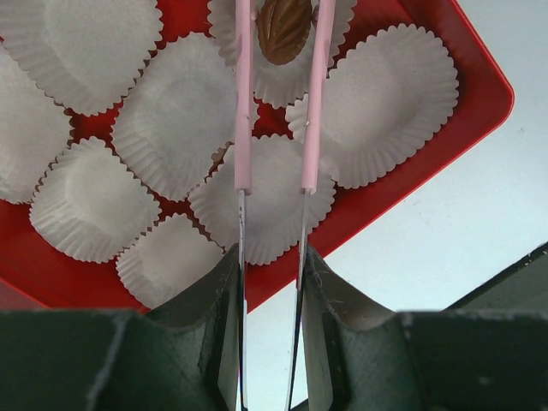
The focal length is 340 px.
Measured against the red box at pixel column 411, row 184, the dark brown chocolate at pixel column 284, row 30 falls to the left in the image.
the on-screen vertical direction for getting the red box at pixel column 411, row 184 to the dark brown chocolate at pixel column 284, row 30 is up
